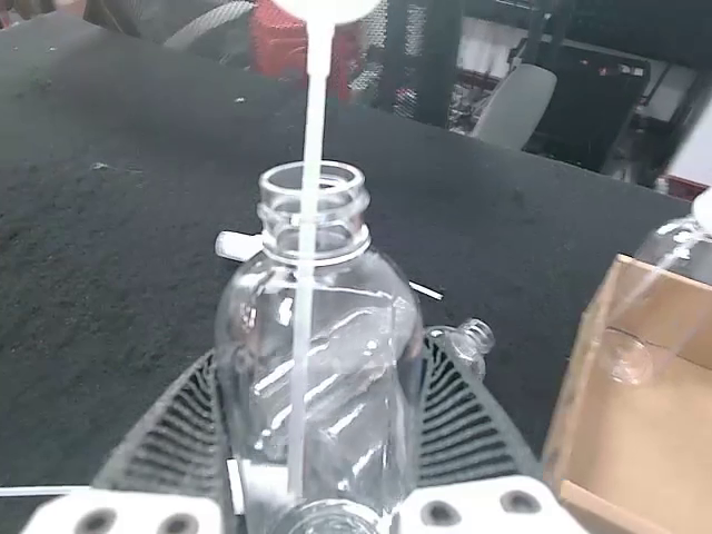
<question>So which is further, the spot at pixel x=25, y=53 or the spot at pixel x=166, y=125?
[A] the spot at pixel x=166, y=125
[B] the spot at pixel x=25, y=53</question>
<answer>[B]</answer>
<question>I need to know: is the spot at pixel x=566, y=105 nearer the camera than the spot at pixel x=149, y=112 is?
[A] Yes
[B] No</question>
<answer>[B]</answer>
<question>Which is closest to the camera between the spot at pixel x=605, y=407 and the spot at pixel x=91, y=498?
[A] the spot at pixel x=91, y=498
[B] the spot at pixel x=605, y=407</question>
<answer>[A]</answer>
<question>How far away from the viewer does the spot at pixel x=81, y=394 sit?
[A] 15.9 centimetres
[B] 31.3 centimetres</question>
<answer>[B]</answer>
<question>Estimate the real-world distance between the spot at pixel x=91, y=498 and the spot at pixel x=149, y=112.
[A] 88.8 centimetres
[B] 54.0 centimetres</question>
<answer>[B]</answer>
